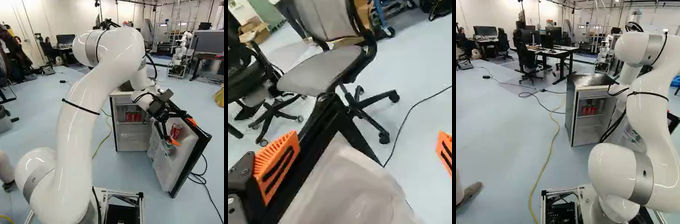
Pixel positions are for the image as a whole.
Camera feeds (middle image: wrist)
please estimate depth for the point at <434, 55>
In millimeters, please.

1456 mm

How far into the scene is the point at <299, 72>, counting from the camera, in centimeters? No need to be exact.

108 cm

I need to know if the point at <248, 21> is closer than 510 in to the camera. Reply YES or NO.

YES

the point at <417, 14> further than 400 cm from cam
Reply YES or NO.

NO

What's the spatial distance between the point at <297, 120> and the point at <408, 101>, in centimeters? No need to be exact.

107 cm

